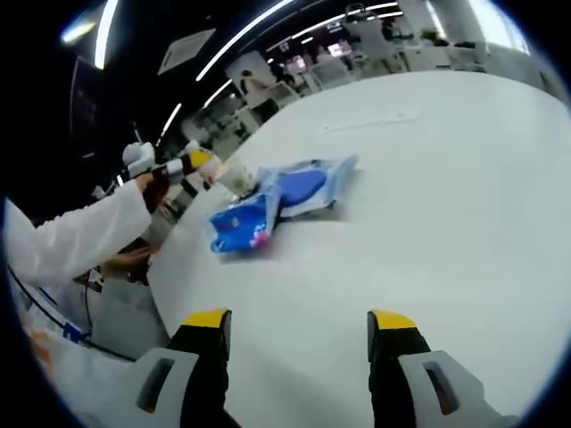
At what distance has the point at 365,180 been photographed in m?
0.256

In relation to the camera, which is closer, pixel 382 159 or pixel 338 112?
pixel 382 159

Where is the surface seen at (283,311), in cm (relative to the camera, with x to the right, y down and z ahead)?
(-1.3, 9.8, 19.2)

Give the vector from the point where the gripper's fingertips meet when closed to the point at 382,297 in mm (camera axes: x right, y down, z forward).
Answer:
(68, 13, 22)

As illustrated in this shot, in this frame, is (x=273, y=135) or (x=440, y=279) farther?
(x=273, y=135)

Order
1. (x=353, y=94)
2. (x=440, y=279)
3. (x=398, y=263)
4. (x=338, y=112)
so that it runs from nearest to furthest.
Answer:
1. (x=440, y=279)
2. (x=398, y=263)
3. (x=338, y=112)
4. (x=353, y=94)

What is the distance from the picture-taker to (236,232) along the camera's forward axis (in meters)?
0.290

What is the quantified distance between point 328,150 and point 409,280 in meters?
0.302

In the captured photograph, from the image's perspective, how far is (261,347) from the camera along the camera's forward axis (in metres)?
0.173

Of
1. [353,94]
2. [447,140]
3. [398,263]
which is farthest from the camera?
[353,94]

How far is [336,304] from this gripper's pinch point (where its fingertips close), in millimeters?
56

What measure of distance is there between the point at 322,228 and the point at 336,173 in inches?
3.20

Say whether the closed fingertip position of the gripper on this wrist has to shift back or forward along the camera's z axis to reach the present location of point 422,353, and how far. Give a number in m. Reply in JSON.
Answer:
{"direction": "back", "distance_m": 0.075}

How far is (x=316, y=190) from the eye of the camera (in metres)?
0.283

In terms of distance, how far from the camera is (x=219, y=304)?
9.71 inches

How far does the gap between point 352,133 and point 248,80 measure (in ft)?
10.374

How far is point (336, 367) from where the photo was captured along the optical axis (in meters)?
0.126

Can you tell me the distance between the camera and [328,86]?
6.082 feet

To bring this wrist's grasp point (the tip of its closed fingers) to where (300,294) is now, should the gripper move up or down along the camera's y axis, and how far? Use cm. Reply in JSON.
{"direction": "down", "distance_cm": 2.4}

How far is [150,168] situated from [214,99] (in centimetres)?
479.2

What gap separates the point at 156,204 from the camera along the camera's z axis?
0.327 meters

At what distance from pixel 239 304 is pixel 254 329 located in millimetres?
48

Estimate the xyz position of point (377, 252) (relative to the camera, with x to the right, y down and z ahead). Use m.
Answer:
(0.086, 0.031, 0.181)

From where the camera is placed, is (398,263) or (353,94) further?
(353,94)

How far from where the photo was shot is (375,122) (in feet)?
1.163

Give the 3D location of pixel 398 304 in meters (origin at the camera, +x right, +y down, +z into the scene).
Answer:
(0.091, 0.072, 0.137)

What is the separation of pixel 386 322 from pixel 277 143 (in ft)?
1.900
